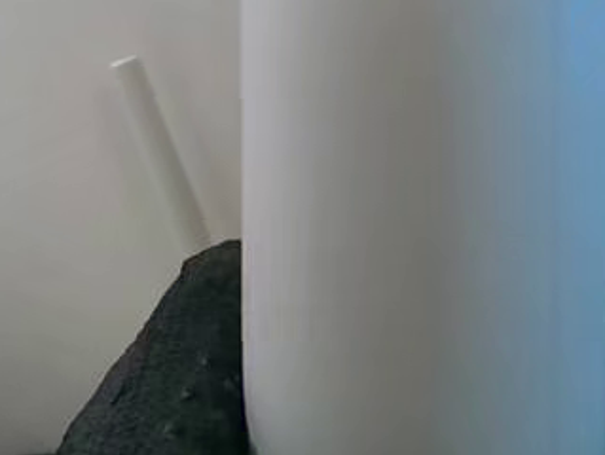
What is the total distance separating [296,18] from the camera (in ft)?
0.198

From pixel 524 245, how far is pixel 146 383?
1.26 inches

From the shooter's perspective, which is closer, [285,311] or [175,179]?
[285,311]

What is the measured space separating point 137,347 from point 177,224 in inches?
24.50

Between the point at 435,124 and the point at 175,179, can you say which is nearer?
the point at 435,124

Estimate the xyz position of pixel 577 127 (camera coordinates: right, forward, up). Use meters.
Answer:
(0.022, 0.059, 0.008)

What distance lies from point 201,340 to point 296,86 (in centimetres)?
2.3

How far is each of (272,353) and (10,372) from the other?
2.851 ft

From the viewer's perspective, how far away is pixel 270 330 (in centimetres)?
6.3

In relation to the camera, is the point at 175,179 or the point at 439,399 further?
the point at 175,179

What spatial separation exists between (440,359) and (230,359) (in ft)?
0.063

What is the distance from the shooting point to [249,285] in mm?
66

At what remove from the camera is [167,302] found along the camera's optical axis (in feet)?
0.246

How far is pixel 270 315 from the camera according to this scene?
6.3cm

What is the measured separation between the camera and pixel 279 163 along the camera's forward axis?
0.203 feet

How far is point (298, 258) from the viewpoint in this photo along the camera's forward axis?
61 mm

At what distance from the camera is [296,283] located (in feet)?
0.201

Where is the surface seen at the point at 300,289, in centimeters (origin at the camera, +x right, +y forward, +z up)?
(0.0, 6.1, -0.5)

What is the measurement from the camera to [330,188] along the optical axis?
0.059 meters

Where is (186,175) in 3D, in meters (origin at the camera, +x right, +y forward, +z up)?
(-0.096, 0.654, 0.044)
